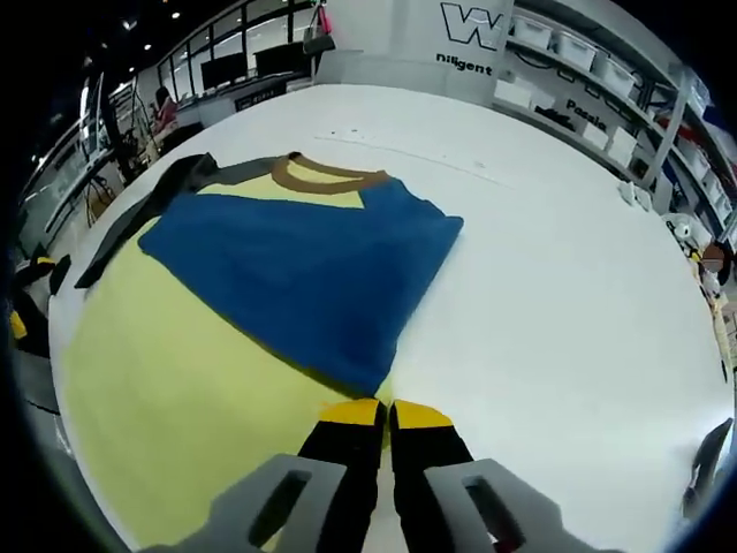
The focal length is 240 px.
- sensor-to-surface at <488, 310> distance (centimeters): 16
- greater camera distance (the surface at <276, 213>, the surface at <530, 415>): surface at <276, 213>
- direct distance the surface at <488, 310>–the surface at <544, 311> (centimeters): 5
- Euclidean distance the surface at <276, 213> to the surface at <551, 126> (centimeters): 195
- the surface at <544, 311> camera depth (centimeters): 16
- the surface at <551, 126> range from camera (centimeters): 113
